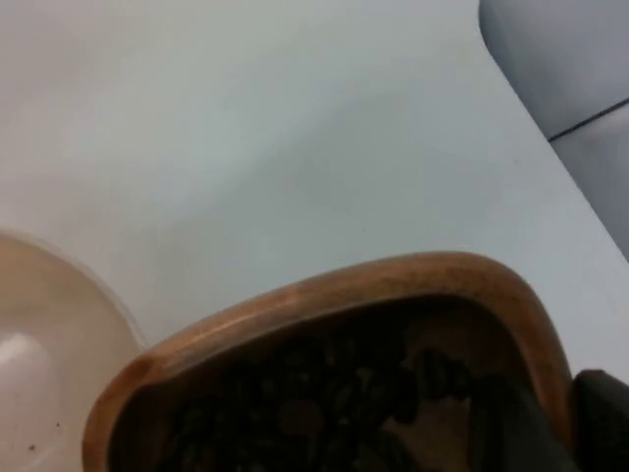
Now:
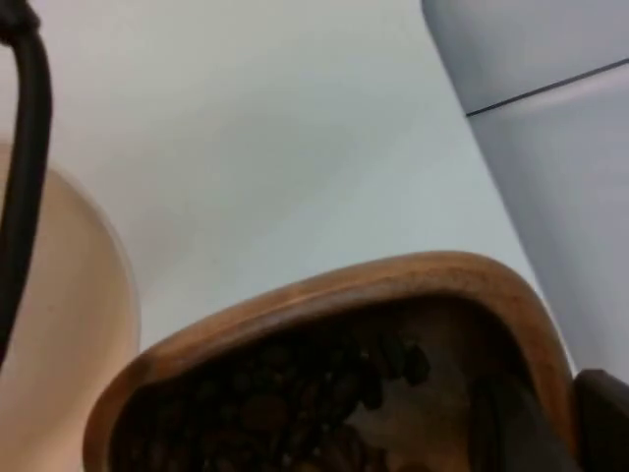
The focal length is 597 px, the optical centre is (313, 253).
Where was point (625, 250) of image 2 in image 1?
out of view
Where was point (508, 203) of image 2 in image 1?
[614, 224]
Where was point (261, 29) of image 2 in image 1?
[313, 84]
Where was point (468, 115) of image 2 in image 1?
[551, 140]
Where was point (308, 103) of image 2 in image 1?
[366, 149]
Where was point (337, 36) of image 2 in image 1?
[392, 78]
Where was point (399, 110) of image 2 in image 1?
[468, 142]
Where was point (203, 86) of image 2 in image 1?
[259, 147]
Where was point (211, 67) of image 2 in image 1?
[266, 128]
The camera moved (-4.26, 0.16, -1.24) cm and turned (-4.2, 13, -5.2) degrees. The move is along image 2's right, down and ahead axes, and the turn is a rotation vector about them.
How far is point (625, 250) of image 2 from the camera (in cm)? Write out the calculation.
Match in image 1: out of view, so can't triangulate
Estimated depth ≈ 44.5 cm
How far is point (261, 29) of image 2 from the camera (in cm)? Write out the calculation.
Match in image 1: (313, 84)
Lens distortion: small
With the camera's turn undone = (313, 84) rotated by (4.2, -13, 5.2) degrees = (192, 25)
Parallax in x = 192 - 261 = -69 px
Pixels from centre = 192 - 313 = -121 px
Depth = (focal length * move right - pixels from centre * move ahead) / parallax = (597 * (-4.26) - (-121) * (-1.24)) / (-69) = (-2543.22 - 150.04) / (-69) = -2693.26 / (-69) = 39.0 cm
